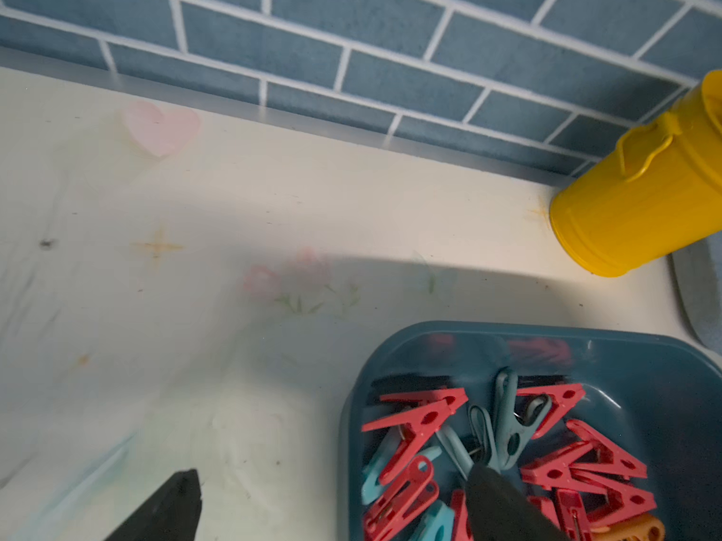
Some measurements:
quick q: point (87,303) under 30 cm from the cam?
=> Yes.
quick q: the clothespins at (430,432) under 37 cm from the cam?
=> Yes.
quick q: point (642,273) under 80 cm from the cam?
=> Yes.
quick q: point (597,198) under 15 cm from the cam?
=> No.
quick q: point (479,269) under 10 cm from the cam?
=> No.
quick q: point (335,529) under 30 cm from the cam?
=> Yes.
